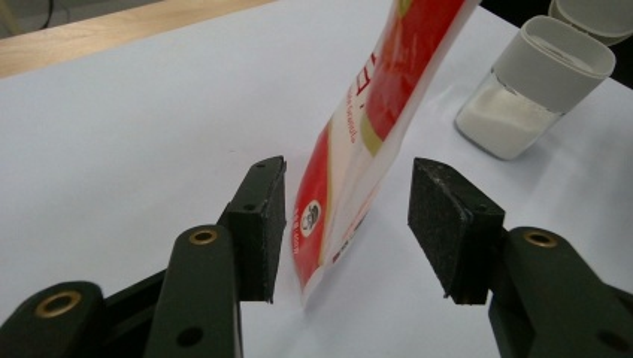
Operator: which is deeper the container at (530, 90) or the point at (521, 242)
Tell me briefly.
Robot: The container at (530, 90), by depth.
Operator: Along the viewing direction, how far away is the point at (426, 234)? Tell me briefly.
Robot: It's roughly 3.8 inches from the lens.
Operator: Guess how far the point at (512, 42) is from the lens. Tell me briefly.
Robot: 10.4 inches.
